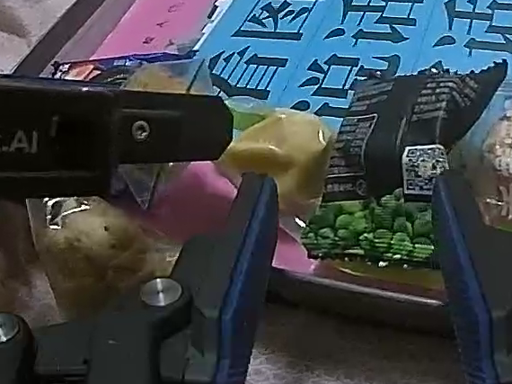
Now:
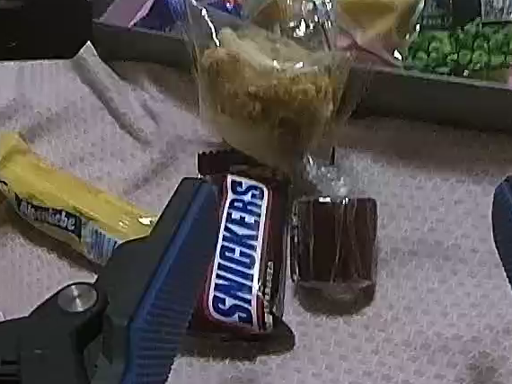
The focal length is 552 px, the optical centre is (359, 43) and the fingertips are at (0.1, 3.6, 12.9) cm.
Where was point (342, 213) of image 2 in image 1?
out of view
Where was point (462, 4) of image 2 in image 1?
[378, 164]
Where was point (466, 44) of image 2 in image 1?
[384, 222]
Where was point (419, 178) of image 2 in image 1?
out of view
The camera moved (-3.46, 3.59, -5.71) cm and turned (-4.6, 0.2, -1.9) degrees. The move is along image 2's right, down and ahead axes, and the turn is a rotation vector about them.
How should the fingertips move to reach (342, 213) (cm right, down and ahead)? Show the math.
Match in image 1: out of view, so can't triangulate
Depth by eye ≈ 16.4 cm
Right of the camera = (x - centre x) · depth / focal length = (342 - 359) · 16.4 / 552 = -0.5 cm
Down from the camera = (y - centre y) · depth / focal length = (213 - 43) · 16.4 / 552 = 5.1 cm
From the fingertips = (right, down, depth) - fingertips = (-0.5, 5.1, 16.4) - (0.1, 3.6, 12.9) = (-0.6, 1.5, 3.5) cm
Between the fingers? no
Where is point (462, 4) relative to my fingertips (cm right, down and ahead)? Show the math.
Match in image 1: (378, 164)
Lens distortion: small
Corrected for the turn = (378, 164) rotated by (4.6, -0.2, 1.9) degrees = (373, 119)
Disparity in y = 119 - 4 = 115 px
Pixels from centre = 119 - 43 = 76 px
Depth = (focal length · move down - pixels from centre · move ahead) / disparity = (552 · 3.59 - 76 · (-5.71)) / 115 = (1981.68 - (-433.96)) / 115 = 2415.64 / 115 = 21.0 cm
Right of the camera = (x - centre x) · depth / focal length = (462 - 359) · 21.0 / 552 = 3.9 cm
Down from the camera = (y - centre y) · depth / focal length = (4 - 43) · 21.0 / 552 = -1.5 cm
From the fingertips = (right, down, depth) - fingertips = (3.9, -1.5, 21.0) - (0.1, 3.6, 12.9) = (3.8, -5.1, 8.1) cm
Between the fingers? no
